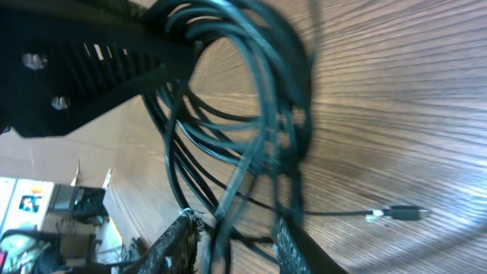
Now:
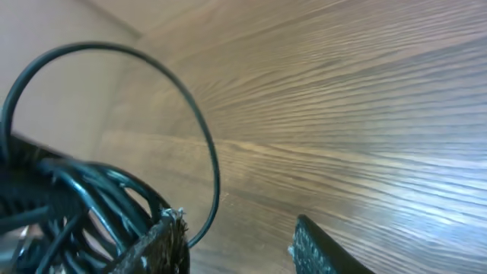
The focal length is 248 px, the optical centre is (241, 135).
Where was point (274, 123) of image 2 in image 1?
hidden
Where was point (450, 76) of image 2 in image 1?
out of view
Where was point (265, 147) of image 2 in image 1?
hidden
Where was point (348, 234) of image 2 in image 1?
[378, 187]
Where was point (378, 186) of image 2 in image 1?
[418, 137]
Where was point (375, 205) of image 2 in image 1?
[412, 158]
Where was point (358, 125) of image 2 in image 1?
[399, 71]
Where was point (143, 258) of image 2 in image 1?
on the gripper
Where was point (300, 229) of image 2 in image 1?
on the gripper
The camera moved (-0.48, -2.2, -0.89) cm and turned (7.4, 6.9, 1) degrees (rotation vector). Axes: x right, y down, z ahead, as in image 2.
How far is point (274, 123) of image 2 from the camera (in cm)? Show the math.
Same point in image 1: hidden, so can't triangulate
Depth: about 35.9 cm
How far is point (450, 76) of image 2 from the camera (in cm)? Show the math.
Same point in image 1: out of view, so can't triangulate
Depth: about 23.2 cm
